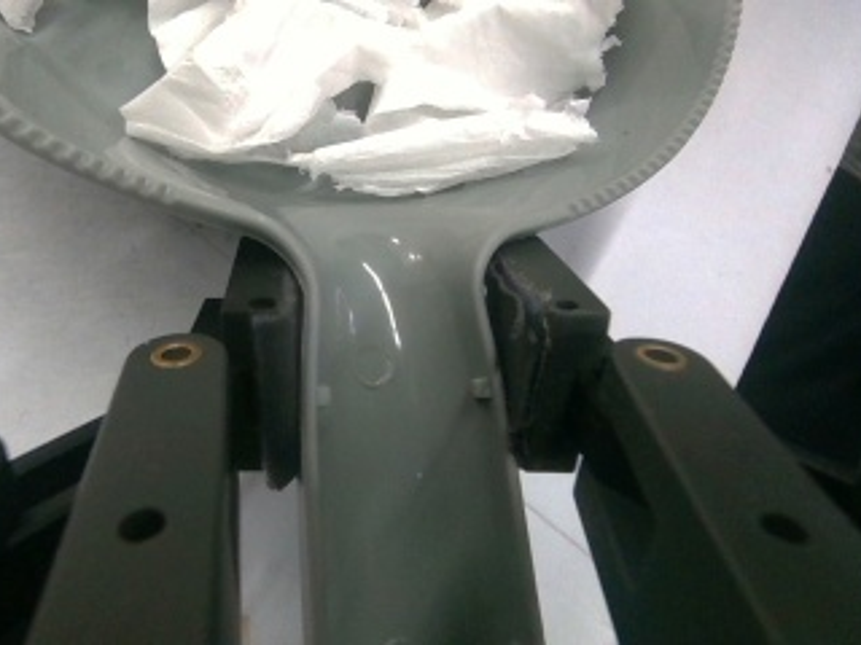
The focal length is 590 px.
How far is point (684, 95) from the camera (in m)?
0.111
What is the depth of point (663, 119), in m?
0.110
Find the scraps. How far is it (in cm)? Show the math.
Pixel: (383, 81)
Edges: (135, 98), (587, 98)
Apparent size = 587 − 135 = 452 px
True size ≈ 8.9 cm
Depth = focal length × true size ÷ apparent size = 590 × 8.9 ÷ 452 = 11.6 cm
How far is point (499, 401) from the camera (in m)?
0.084
